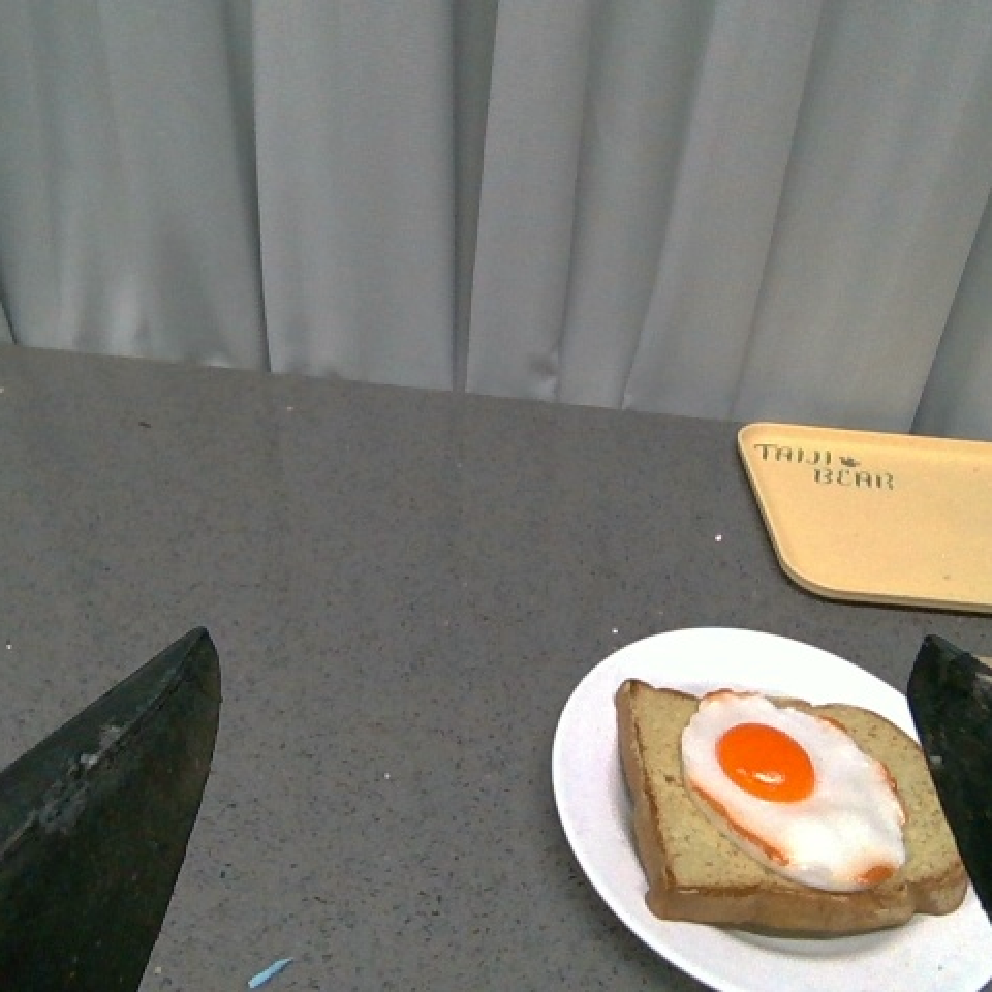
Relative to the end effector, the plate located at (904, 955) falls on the right.
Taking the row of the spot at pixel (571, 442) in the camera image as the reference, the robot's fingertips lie below it.
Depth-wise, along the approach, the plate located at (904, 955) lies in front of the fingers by 10.7 cm.
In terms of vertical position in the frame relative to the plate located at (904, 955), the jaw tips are further up.
